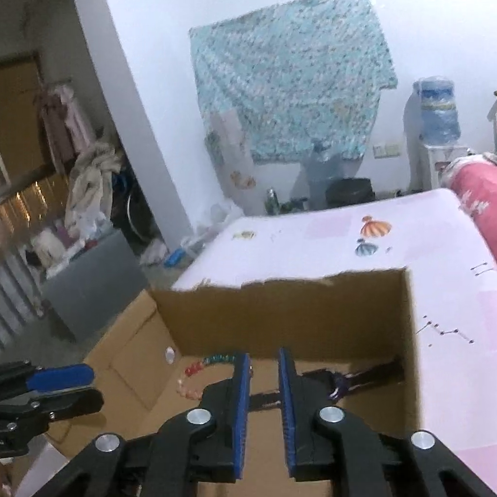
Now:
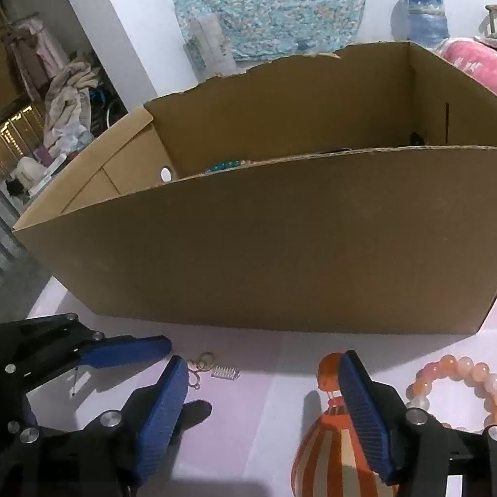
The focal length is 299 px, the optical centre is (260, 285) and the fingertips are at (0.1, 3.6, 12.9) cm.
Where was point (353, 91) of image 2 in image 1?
[340, 309]
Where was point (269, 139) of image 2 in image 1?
[264, 338]
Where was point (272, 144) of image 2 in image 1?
[266, 342]
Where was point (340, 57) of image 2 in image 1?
[332, 284]
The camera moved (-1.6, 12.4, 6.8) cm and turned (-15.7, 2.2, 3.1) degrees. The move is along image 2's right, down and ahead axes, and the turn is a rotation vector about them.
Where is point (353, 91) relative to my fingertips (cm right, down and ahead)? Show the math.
Same point in image 1: (340, 309)
Lens distortion: too large to triangulate
Depth ≈ 22.8 cm
Right of the camera ≈ 8.7 cm
Down from the camera ≈ -18.2 cm
From the fingertips = (right, down, depth) − fingertips = (8.7, -18.2, 22.8) − (0.1, 3.6, 12.9) = (8.6, -21.8, 9.9) cm
Would closing now pinch that exact spot? no
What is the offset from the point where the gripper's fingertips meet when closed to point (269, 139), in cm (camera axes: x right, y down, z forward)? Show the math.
Same point in image 1: (264, 338)
Lens distortion: too large to triangulate
Depth ≈ 29.4 cm
Right of the camera ≈ 1.0 cm
Down from the camera ≈ -15.6 cm
From the fingertips = (right, down, depth) − fingertips = (1.0, -15.6, 29.4) − (0.1, 3.6, 12.9) = (0.9, -19.2, 16.5) cm
Would closing now pinch that exact spot? no
